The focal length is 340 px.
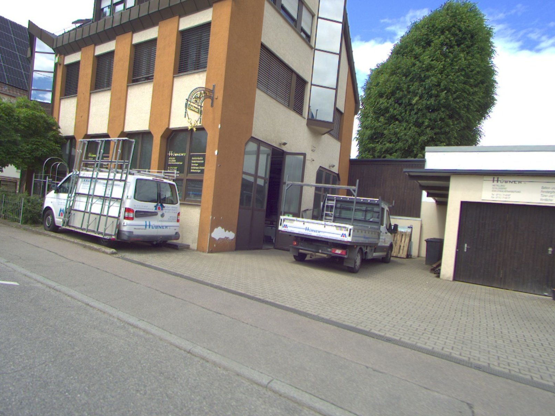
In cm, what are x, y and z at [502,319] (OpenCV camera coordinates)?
(426, 204, 668)

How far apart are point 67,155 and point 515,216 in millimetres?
17934

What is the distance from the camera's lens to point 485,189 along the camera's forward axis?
1078 centimetres

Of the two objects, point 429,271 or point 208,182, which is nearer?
point 208,182

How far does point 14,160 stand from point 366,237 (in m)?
12.3

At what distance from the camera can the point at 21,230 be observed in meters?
9.72

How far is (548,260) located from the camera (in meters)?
10.1

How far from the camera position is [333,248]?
935 cm

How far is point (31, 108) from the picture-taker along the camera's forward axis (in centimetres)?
1303

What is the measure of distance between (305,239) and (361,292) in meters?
2.96

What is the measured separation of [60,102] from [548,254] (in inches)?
748

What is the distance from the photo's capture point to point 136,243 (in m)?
10.0

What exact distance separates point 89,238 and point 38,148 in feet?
17.4

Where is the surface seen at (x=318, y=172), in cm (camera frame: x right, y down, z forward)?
(191, -159, 1616)

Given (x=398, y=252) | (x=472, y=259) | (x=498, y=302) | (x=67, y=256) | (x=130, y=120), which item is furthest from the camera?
(x=398, y=252)

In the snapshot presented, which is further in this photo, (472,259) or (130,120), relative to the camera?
(130,120)

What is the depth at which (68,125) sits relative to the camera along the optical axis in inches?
571

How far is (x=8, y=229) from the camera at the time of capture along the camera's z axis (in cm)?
963

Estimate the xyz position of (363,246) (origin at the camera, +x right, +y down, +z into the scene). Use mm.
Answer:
(2449, 1064, 9988)

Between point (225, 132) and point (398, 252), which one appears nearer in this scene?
point (225, 132)

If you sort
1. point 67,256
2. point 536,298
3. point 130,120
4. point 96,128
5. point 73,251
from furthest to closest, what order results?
point 96,128 → point 130,120 → point 536,298 → point 73,251 → point 67,256

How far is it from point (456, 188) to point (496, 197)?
1.09 meters

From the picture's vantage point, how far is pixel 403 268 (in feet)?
41.2
